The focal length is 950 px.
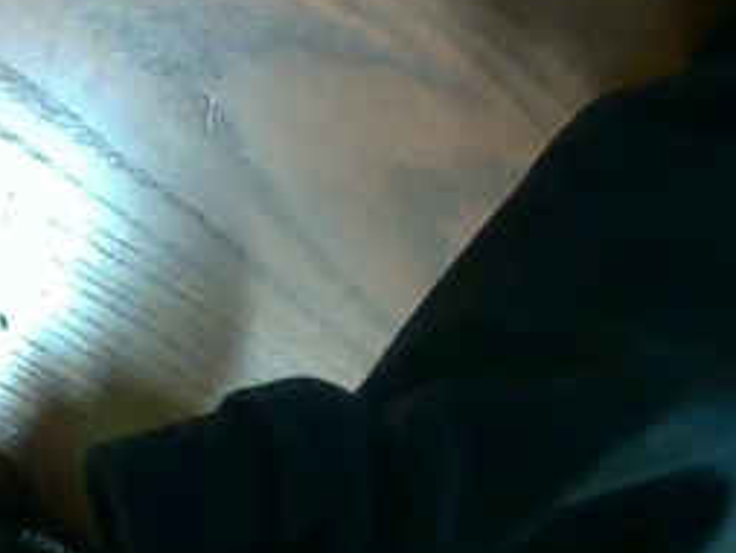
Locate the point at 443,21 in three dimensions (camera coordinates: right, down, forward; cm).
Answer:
(2.1, -7.6, 29.9)

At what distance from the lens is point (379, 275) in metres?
0.32

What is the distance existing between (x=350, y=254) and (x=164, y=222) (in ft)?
0.20

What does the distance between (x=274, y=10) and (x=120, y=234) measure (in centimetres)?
8.6

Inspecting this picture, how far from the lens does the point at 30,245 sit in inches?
11.93

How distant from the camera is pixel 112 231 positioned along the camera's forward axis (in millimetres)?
305

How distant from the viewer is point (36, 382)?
12.56 inches

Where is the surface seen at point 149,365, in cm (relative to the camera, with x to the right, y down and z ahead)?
(-7.6, 3.1, 32.2)

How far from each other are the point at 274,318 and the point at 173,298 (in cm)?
3.5

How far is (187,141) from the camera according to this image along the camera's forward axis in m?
0.30

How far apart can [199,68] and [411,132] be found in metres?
0.07

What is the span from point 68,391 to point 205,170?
9.3 cm

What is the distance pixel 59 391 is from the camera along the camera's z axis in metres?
0.32

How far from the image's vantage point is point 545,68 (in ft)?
1.01

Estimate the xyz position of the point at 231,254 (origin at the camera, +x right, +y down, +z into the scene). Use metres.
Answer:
(-0.046, -0.007, 0.314)

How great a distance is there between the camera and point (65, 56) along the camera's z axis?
0.29 m

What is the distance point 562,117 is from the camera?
0.31m
